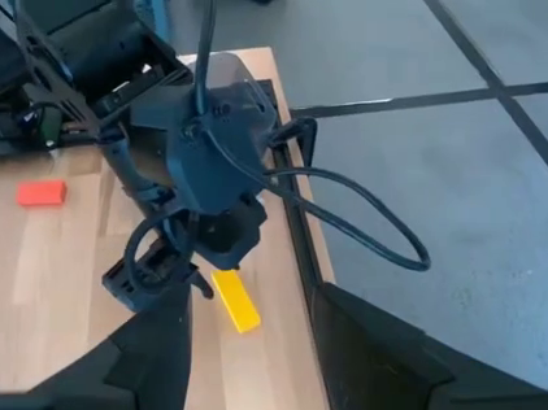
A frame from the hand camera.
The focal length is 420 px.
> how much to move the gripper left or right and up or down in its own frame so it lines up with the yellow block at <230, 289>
0.4 centimeters to the right; 16.8 centimeters down.
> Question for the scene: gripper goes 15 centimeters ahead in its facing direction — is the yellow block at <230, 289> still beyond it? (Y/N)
Y.
